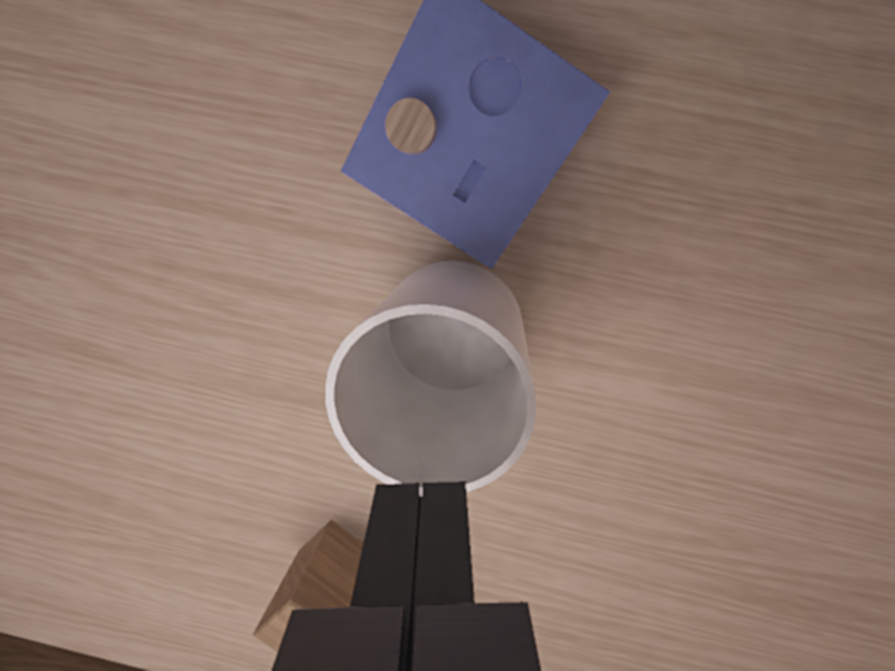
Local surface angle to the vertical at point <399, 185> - 90 deg
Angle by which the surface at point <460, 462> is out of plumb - 0 deg
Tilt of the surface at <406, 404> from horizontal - 90 deg
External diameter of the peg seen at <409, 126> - 2 cm
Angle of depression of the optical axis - 70 deg
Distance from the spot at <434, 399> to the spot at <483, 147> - 13 cm
